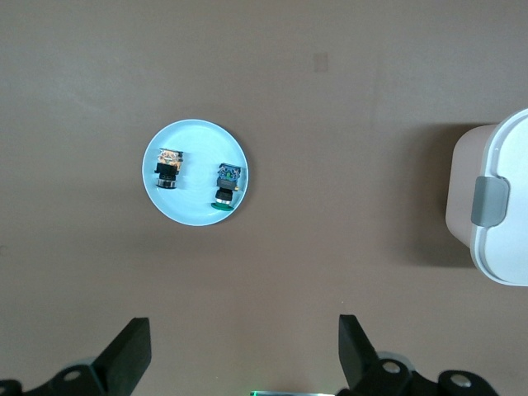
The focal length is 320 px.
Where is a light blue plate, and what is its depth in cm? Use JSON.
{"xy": [208, 146], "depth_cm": 55.3}
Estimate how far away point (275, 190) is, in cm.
56.7
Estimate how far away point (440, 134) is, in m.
0.534
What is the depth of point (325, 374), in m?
0.643
